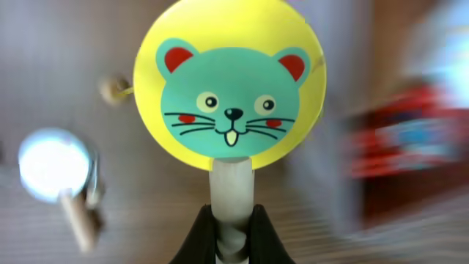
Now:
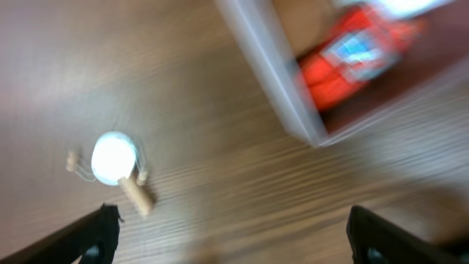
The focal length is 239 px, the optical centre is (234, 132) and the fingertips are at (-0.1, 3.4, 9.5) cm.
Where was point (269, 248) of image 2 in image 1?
out of view
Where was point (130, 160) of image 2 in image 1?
[81, 175]
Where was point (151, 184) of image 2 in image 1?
[101, 209]
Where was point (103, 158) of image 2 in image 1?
[38, 164]
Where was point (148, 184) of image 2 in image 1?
[97, 208]
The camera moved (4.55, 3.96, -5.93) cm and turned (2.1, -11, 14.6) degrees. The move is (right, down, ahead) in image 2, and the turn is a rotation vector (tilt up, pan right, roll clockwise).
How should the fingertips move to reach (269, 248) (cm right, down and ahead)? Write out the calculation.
Match in image 1: out of view, so can't triangulate
Depth by eye ≈ 31.8 cm
Right of the camera ≈ 4.7 cm
Down from the camera ≈ 15.6 cm
Offset = (right, down, depth) - fingertips = (4.7, 15.6, 31.8) - (-0.1, 3.4, 9.5) = (4.8, 12.2, 22.3) cm
Would the fingertips close on that exact spot? no
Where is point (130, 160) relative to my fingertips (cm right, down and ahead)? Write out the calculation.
Match in image 1: (81, 175)
Lens distortion: small
Corrected for the turn = (81, 175) rotated by (-2.1, 11, -14.6) degrees = (153, 209)
Parallax in y = 209 - 160 = 49 px
Pixels from centre = 209 - 132 = 77 px
Depth = (focal length × move down - pixels from centre × move ahead) / parallax = (239 × 3.96 - 77 × (-5.93)) / 49 = (946.44 - (-456.61)) / 49 = 1403.05 / 49 = 28.6 cm
Right of the camera = (x - centre x) × depth / focal length = (130 - 234) × 28.6 / 239 = -12.4 cm
Down from the camera = (y - centre y) × depth / focal length = (160 - 132) × 28.6 / 239 = 3.4 cm
Offset = (right, down, depth) - fingertips = (-12.4, 3.4, 28.6) - (-0.1, 3.4, 9.5) = (-12.3, 0.0, 19.1) cm
Would the fingertips close on that exact spot? no
